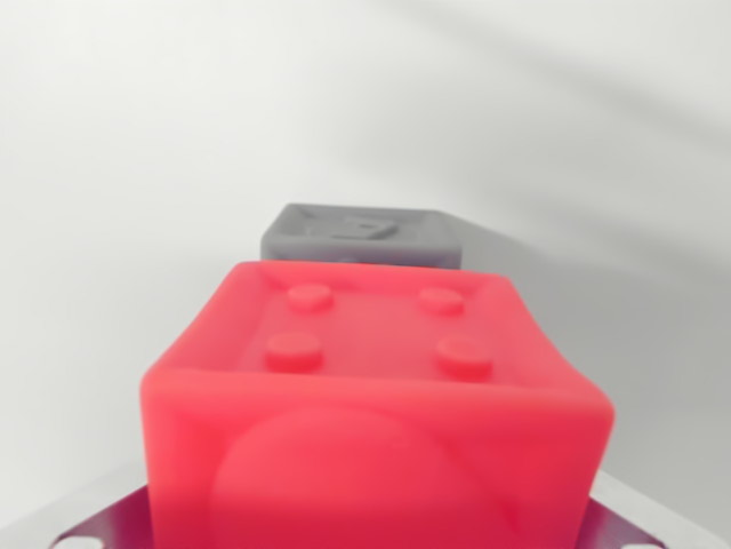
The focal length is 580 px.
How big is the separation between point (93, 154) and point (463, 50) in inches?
5.04

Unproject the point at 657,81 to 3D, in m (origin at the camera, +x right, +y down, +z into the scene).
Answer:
(0.092, -0.063, 0.190)

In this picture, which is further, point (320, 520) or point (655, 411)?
point (655, 411)

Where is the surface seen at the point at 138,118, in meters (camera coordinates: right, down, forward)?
(-0.078, -0.052, 0.193)

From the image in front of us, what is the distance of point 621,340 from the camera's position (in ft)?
0.711

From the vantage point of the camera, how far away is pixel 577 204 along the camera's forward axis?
202 millimetres

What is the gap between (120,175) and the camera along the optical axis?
0.199 meters

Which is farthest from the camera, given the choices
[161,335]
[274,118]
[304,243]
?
[161,335]

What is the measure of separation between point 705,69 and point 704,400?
4.79 inches

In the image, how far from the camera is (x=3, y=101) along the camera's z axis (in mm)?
192

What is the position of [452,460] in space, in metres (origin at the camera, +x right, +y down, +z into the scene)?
(0.010, 0.022, 0.070)

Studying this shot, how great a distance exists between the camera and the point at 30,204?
7.93 inches

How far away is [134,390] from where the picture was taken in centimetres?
22.2

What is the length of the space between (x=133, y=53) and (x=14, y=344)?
11.6 cm

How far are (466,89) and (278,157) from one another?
0.219ft

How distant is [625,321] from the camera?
215 millimetres

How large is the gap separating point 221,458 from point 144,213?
0.500 feet

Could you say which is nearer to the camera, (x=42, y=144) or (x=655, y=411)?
(x=42, y=144)

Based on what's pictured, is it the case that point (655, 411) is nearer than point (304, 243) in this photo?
No

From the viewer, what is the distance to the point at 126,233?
0.205 m

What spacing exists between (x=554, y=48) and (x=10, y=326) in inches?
8.43

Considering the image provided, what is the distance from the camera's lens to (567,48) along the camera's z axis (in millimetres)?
187

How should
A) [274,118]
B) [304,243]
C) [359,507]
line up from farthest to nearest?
[274,118]
[304,243]
[359,507]
